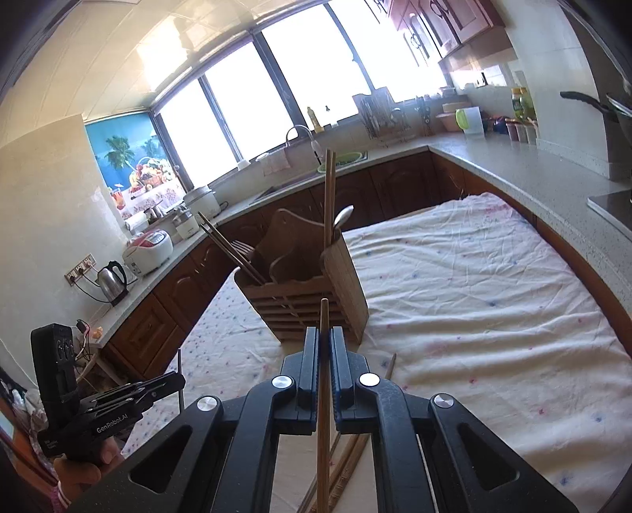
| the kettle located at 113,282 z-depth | 1.02 metres |
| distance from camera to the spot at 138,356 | 0.83 metres |
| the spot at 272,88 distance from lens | 1.61 metres |
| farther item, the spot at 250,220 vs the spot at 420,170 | the spot at 250,220 |
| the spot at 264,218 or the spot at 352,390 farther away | the spot at 264,218 |
